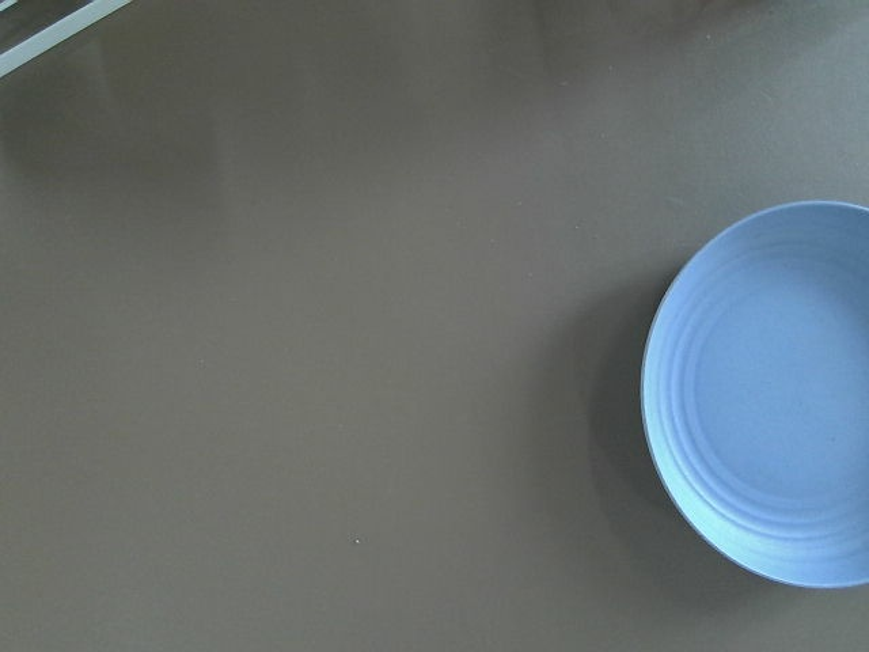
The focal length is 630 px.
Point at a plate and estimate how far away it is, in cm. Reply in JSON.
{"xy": [755, 390], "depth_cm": 38.8}
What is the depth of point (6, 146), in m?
0.362
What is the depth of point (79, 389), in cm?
35.8
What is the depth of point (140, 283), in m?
0.364
